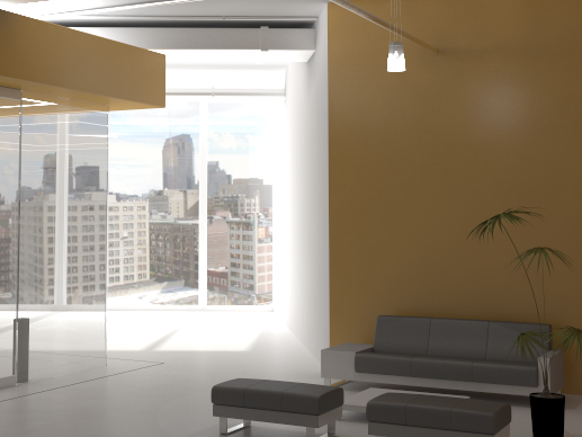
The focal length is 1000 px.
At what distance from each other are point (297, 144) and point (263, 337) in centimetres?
306

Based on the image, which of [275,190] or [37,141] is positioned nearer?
[37,141]

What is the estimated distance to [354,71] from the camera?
12.1m

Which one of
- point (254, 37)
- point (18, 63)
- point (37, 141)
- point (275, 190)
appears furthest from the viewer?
point (275, 190)

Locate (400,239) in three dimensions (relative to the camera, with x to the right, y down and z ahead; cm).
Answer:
(126, 23, 1186)

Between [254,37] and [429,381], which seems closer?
[429,381]

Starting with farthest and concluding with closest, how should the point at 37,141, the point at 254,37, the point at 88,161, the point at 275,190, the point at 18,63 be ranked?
1. the point at 275,190
2. the point at 254,37
3. the point at 88,161
4. the point at 37,141
5. the point at 18,63

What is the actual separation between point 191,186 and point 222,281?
1991mm

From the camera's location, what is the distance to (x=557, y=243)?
11.1 metres

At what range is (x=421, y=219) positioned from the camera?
11.7 metres

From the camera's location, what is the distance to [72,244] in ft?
39.0

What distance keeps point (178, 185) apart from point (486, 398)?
415 inches

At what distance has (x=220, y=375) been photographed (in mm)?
11938

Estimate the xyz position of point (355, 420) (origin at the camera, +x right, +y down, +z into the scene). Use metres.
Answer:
(0.58, 1.84, 9.44)

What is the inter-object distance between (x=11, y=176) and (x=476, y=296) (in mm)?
5355

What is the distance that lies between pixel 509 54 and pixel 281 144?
7449 mm

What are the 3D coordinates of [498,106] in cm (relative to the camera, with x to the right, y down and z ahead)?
(231, -126, 1139)

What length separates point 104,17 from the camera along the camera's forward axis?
12.8 meters

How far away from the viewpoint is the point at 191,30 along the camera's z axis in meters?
13.2

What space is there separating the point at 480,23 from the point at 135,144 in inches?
396

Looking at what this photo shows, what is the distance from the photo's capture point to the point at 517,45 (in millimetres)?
11297

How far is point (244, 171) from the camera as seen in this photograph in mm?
20206

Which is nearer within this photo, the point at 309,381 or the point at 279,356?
the point at 309,381
